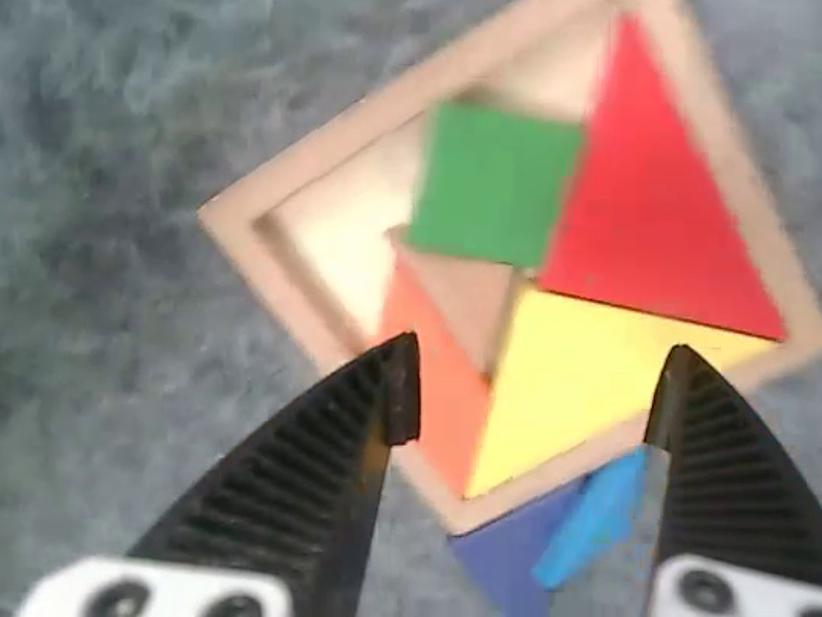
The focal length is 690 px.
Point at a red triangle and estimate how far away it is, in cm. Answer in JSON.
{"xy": [645, 241], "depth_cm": 17.5}
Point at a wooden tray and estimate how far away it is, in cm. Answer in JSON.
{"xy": [302, 225], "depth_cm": 18.2}
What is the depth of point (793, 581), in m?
0.078
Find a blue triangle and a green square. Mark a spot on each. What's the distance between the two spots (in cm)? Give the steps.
Blue triangle: at (602, 518), depth ≈ 20.4 cm
Green square: at (499, 166), depth ≈ 16.9 cm
Offset across the image ≈ 10.5 cm
Depth offset = 20.4 - 16.9 = 3.5 cm
Distance = sqrt(offset across the image^2 + depth offset^2) = sqrt(10.5^2 + 3.5^2) = 11.1 cm
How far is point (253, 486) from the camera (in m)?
0.087
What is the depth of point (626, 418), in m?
0.191
